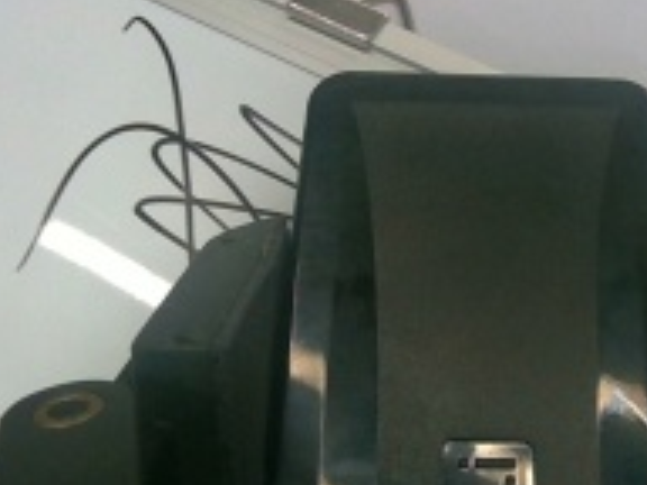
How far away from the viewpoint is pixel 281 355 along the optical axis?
3.41 inches

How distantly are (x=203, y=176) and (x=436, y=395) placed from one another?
0.071 meters

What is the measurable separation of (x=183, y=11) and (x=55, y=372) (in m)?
0.075

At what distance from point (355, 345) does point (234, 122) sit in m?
0.068

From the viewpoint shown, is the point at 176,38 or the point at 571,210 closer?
the point at 571,210

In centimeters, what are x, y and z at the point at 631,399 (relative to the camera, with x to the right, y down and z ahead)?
(3.4, 1.7, 7.7)

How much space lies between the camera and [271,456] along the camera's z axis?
0.265 feet

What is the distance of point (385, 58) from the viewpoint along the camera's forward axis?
0.472 ft

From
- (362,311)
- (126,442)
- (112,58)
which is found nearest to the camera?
(126,442)

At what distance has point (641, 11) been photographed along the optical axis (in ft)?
0.521

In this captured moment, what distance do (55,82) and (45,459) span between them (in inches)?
3.96

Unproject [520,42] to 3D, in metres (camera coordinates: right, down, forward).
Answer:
(0.043, -0.043, 0.157)

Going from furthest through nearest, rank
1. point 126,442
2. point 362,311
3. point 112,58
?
point 112,58 > point 362,311 > point 126,442

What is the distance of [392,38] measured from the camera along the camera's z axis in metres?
0.144

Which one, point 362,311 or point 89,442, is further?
point 362,311

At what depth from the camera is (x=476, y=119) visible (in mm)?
98

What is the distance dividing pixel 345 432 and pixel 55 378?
61mm

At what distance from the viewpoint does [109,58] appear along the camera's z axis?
0.149 meters

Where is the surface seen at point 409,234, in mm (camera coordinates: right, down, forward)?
(11, -1, 90)

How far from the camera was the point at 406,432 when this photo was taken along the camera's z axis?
78mm

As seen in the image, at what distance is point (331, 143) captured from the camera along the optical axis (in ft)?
0.328

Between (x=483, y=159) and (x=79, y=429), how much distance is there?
5.7 centimetres

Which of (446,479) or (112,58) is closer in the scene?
(446,479)
